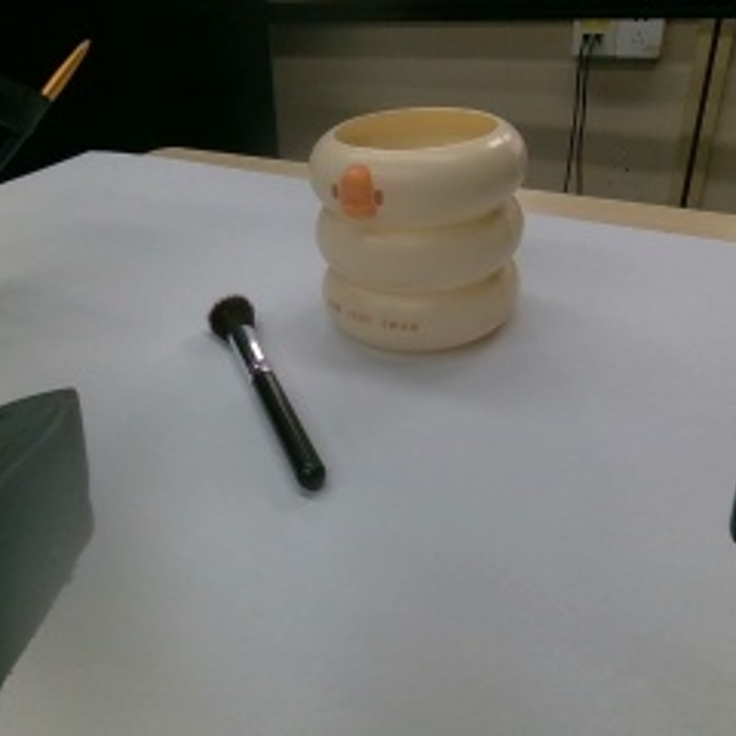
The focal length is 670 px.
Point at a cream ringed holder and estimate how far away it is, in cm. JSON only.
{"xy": [415, 237], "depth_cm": 29.4}
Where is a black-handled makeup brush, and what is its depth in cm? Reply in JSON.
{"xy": [265, 384], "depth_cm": 30.1}
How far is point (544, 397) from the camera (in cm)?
29.3
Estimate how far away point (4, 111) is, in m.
0.360
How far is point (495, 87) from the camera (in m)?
1.527
